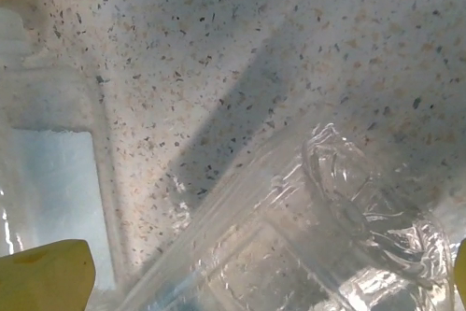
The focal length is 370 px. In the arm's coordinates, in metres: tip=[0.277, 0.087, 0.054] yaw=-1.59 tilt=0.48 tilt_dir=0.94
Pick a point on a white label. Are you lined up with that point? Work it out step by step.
White label: at (33, 166)
Where the gripper would land: (318, 197)
Error right in the image ≈ -0.158 m
Error up in the image ≈ -0.008 m, ignoring height (the point only appears above the landing spot because of the viewpoint)
Image right, in the arm's axes = (cos(yaw), sin(yaw)) = (cos(-1.59), sin(-1.59)) = (-0.019, -1.000)
Image up, in the arm's axes = (-sin(yaw), cos(yaw)) = (1.000, -0.019)
Move = error right × image right + error up × image up = -0.158 × (-0.019, -1.000) + (-0.008) × (1.000, -0.019) = (-0.005, 0.158) m
New position = tip + move = (0.277, 0.087) + (-0.005, 0.158) = (0.272, 0.245) m
Length of the move = √((-0.005)² + 0.158²) = 0.158 m
Lined up (within 0.02 m)? 0.158 ≥ 0.02, so no
